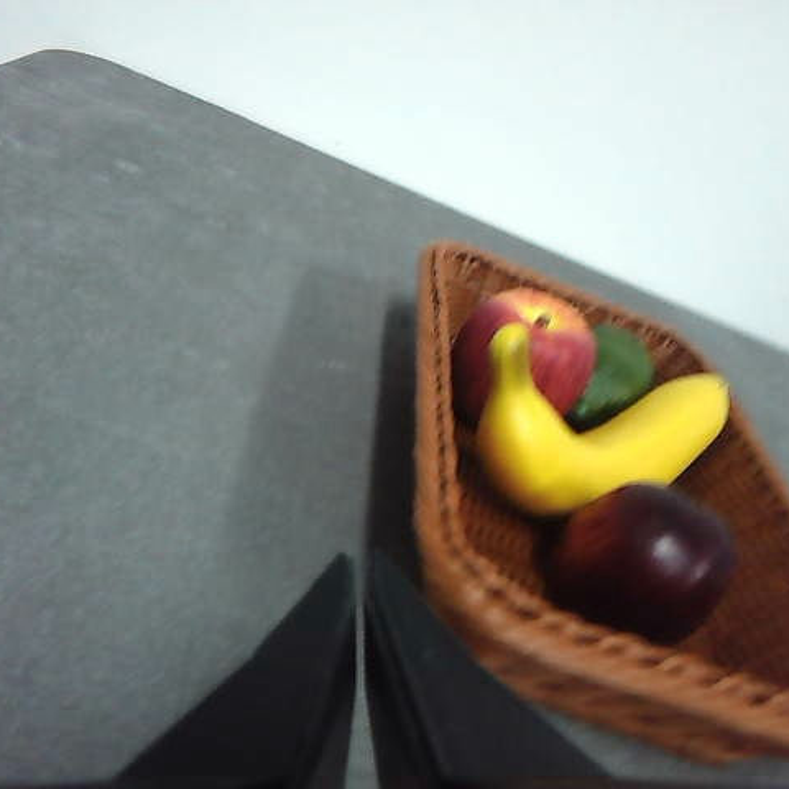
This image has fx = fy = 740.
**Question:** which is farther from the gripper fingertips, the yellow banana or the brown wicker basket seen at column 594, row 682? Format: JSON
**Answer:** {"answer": "yellow banana"}

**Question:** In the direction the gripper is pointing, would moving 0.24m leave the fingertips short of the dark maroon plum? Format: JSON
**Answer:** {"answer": false}

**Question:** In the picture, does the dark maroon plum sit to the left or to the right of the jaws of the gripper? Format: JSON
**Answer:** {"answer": "right"}

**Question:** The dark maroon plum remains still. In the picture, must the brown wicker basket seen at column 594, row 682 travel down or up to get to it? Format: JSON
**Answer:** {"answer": "up"}

